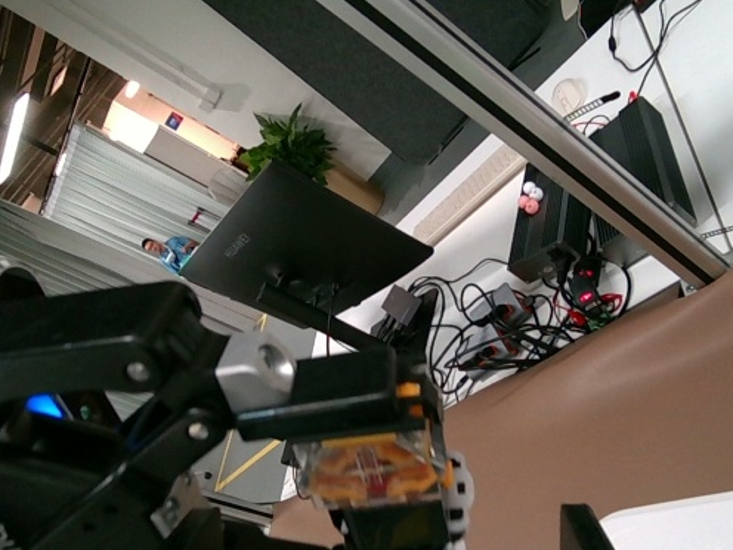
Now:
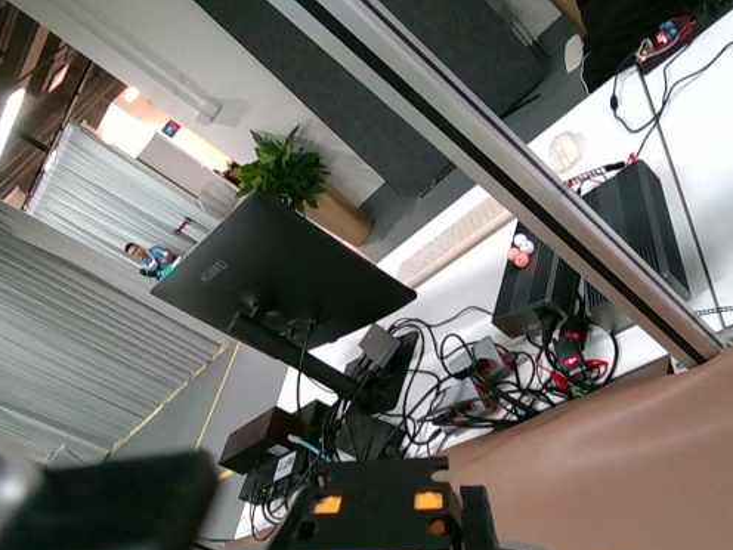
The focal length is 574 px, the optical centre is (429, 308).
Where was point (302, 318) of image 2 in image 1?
[325, 284]
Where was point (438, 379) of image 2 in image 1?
[460, 329]
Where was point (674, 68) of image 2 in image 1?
[670, 2]
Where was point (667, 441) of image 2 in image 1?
[681, 359]
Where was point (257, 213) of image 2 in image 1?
[274, 184]
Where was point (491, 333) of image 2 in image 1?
[508, 280]
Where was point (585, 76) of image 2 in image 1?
[583, 21]
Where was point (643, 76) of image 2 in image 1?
[640, 14]
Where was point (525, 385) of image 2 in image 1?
[544, 324]
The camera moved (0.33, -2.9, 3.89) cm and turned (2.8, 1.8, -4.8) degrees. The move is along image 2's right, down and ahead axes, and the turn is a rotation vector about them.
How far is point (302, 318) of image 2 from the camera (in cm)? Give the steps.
Match in image 1: (325, 284)
Lens distortion: small
Without the rotation = (325, 284) rotated by (-2.8, -1.8, 4.8) degrees = (308, 303)
Shift in y = 303 - 318 = -15 px
Pixels from centre = 303 - 308 = -5 px
Depth = (focal length * move down - pixels from centre * move ahead) / shift = (574 * (-2.9) - (-5) * 3.89) / (-15) = (-1664.6 - (-19.45)) / (-15) = -1645.15 / (-15) = 109.7 cm
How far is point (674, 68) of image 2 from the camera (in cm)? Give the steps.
Match in image 1: (670, 2)
Lens distortion: small
Without the rotation = (670, 2) rotated by (-2.8, -1.8, 4.8) degrees = (666, 60)
Shift in x = 666 - 674 = -8 px, too small to triangulate
Depth: about 97.5 cm
